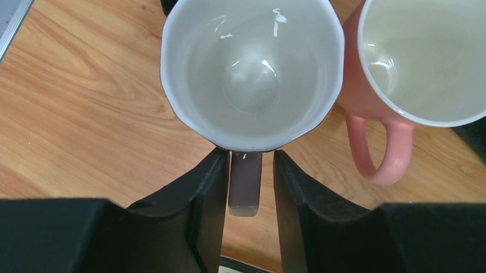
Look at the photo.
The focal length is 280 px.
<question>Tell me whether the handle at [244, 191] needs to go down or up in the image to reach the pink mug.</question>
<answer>up</answer>
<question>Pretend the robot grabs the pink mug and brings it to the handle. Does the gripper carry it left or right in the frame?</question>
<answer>left</answer>
